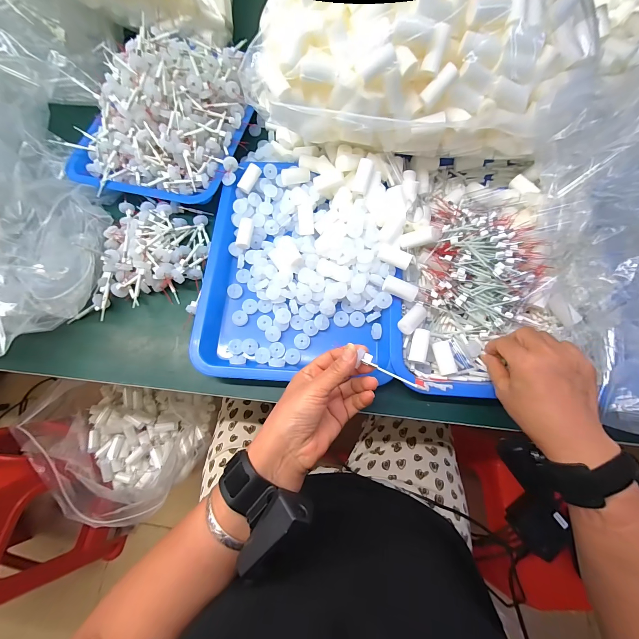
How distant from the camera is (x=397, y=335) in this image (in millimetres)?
355

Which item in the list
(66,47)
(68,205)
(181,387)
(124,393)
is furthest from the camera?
(124,393)

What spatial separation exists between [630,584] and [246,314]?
44.4 centimetres

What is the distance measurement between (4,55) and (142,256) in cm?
41.8

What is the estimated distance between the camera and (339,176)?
38.7 centimetres

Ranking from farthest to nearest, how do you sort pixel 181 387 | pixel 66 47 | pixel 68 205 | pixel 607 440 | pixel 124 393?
1. pixel 124 393
2. pixel 66 47
3. pixel 68 205
4. pixel 181 387
5. pixel 607 440

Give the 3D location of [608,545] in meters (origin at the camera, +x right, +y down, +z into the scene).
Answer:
(0.240, 0.188, 0.240)

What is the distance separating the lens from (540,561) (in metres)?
0.489

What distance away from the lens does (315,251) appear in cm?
39.7

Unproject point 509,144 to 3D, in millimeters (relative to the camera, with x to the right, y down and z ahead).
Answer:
(246, -226, 373)

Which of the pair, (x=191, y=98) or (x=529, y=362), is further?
(x=191, y=98)

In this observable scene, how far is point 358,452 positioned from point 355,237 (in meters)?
0.411

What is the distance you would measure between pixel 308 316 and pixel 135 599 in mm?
309

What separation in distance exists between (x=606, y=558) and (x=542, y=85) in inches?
18.89

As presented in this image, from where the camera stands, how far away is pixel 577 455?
252mm

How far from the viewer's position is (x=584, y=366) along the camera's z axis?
0.923 feet

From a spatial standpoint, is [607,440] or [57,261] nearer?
[607,440]

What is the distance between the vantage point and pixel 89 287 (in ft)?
1.333

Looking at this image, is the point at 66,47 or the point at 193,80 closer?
the point at 193,80

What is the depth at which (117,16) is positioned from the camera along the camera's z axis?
0.514 metres

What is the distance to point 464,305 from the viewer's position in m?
0.366

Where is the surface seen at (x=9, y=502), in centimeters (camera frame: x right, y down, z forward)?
(-68.3, 40.2, 63.5)

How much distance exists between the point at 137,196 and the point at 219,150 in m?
0.149
